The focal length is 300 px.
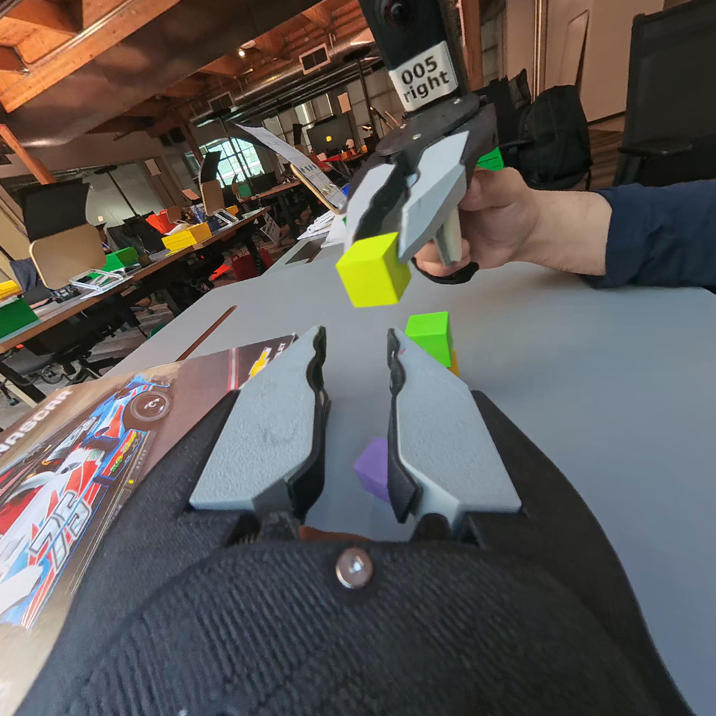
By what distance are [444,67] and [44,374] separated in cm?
389.3

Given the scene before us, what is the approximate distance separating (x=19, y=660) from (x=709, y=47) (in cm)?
187.8

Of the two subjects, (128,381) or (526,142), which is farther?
(526,142)

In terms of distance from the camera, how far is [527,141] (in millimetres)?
1626

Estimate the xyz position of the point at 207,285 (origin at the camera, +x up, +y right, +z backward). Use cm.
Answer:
(72.1, -150.3, -300.0)

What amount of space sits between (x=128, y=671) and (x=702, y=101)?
5.856ft

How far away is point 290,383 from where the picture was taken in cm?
9.6

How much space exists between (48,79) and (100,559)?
7611 millimetres

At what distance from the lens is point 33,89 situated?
14.972 feet

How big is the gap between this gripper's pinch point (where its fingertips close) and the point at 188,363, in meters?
0.173

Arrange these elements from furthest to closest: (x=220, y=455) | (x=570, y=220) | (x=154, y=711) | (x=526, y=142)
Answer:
(x=526, y=142), (x=570, y=220), (x=220, y=455), (x=154, y=711)

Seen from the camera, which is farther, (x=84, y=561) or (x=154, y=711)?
(x=84, y=561)

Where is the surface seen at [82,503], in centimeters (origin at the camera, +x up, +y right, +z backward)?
(-7.7, -14.5, -15.8)

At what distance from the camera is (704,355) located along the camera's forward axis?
0.634ft

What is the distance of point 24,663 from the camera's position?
10.1 cm

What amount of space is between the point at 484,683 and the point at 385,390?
0.223 m

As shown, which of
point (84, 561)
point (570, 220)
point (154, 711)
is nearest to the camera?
point (154, 711)

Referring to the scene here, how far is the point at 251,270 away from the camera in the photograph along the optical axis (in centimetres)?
350.6

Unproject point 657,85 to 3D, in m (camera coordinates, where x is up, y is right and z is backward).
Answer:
(0.930, 1.023, -1.027)

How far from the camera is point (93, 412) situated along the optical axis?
9.18 inches

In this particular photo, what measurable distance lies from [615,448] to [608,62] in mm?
7000

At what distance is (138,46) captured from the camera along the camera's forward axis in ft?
13.611

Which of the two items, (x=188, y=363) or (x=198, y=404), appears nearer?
(x=198, y=404)

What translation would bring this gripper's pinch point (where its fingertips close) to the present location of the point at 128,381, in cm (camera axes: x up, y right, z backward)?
(-3.5, -19.6, -10.4)

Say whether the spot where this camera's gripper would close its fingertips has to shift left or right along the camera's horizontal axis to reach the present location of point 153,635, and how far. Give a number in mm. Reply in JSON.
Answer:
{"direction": "left", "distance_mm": 29}

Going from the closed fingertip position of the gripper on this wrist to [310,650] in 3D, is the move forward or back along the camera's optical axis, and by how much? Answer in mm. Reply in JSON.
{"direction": "back", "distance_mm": 111}

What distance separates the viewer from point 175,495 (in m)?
0.064
